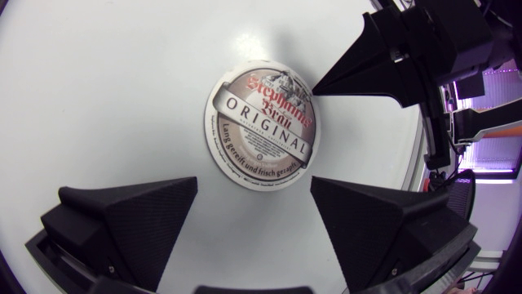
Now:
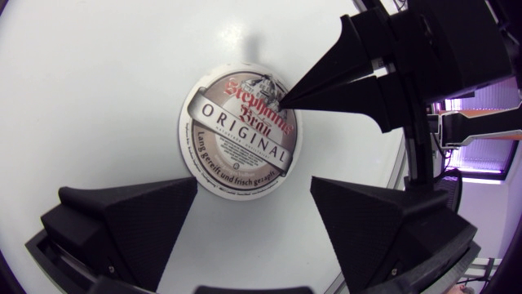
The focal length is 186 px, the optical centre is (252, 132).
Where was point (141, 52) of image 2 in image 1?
[166, 50]
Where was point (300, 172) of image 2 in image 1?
[320, 164]
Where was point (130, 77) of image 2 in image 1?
[157, 73]
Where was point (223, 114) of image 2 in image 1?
[247, 107]
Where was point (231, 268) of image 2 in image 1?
[252, 261]
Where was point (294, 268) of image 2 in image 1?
[315, 263]
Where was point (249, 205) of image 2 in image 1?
[272, 196]
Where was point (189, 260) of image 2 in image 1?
[211, 253]
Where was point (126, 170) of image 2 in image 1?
[152, 160]
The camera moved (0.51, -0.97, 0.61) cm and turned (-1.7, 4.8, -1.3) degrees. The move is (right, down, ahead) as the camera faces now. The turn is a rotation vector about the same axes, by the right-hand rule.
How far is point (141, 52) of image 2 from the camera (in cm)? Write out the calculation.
Same point in image 1: (166, 50)
Lens distortion: too large to triangulate
Depth by eye ≈ 9.5 cm
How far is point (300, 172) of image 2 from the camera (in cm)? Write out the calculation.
Same point in image 1: (320, 164)
Lens distortion: small
Without the rotation = (320, 164) rotated by (1.7, -4.8, 1.3) degrees = (302, 159)
Disparity in y = 159 − 172 = -13 px
Pixels from centre = 159 − 132 = 27 px
Depth = (focal length × move down − pixels from centre × move ahead) ÷ disparity = (186 × (-0.97) − 27 × 0.61) ÷ (-13) = (-180.42 − 16.47) ÷ (-13) = -196.89 ÷ (-13) = 15.1 cm
